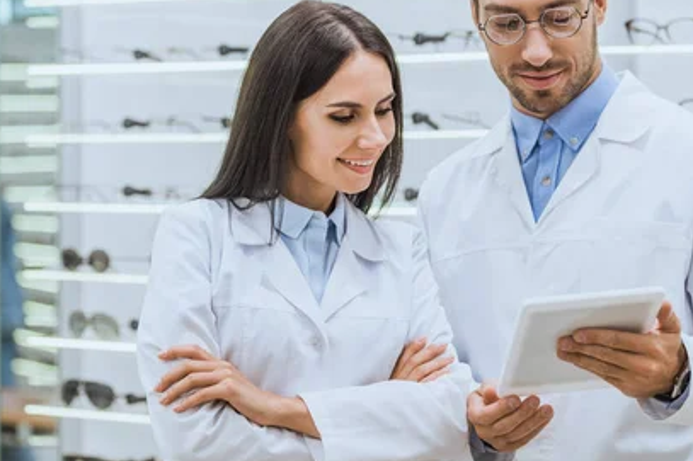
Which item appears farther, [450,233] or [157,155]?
[157,155]

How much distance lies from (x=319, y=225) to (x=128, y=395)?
297cm

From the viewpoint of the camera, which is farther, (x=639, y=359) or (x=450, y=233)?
(x=450, y=233)

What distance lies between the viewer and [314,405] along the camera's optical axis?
2.33 m

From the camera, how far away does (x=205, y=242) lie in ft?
7.96

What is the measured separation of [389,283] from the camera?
98.8 inches

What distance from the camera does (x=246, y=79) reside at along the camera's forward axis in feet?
8.12

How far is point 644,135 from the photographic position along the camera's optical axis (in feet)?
8.43

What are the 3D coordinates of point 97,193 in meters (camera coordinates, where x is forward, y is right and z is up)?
(5.52, -0.94, 0.14)

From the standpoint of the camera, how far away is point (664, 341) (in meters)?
2.15

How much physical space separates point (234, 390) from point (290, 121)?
0.46 meters

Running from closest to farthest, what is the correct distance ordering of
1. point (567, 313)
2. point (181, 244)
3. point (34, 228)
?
point (567, 313) → point (181, 244) → point (34, 228)

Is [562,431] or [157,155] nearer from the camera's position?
[562,431]

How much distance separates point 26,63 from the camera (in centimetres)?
531

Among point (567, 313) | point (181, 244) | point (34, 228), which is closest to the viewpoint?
point (567, 313)

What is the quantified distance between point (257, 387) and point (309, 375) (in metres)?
0.09

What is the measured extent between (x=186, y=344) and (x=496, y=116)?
2.69m

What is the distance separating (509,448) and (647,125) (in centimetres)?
64

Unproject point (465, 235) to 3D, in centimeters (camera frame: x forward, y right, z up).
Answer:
(265, 22, -1)

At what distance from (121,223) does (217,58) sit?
0.79m

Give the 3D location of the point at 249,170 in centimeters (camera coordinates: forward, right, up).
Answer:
(248, -17, 10)

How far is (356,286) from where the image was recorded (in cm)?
247

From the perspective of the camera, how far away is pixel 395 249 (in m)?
2.58
